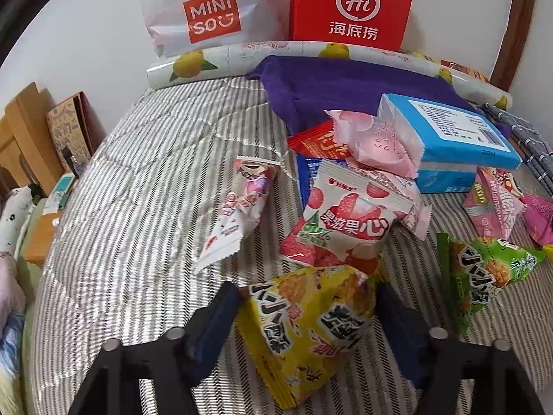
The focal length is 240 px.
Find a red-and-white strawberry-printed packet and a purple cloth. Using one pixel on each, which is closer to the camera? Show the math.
Red-and-white strawberry-printed packet: at (345, 221), depth ≈ 14.5 cm
Purple cloth: at (302, 88), depth ≈ 30.7 cm
Comparison: 14.5 < 30.7
Closer to the camera: red-and-white strawberry-printed packet
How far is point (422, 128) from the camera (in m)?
0.163
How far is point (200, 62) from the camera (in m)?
0.293
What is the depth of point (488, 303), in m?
0.137
